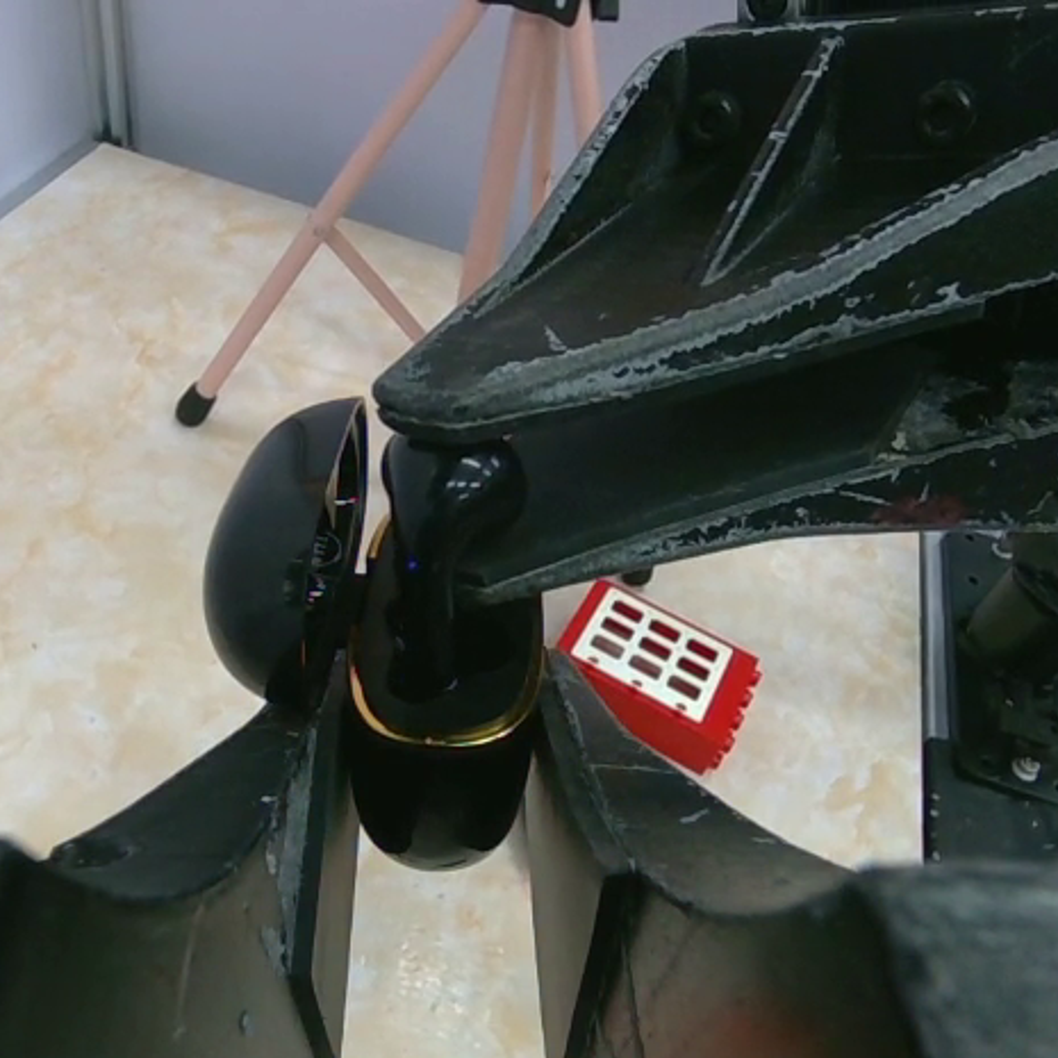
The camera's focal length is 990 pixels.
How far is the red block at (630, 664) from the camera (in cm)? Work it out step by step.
True size ≈ 9.9 cm
Edge pixels: (565, 630), (741, 722)
Size in the image = √((741 - 565)² + (722 - 630)²) = 199 px
Distance from the camera = focal length · true size / size in the image = 990 · 9.9 / 199 = 49.3 cm
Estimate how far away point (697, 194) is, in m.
0.13
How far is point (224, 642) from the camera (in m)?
0.10
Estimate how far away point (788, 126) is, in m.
0.12
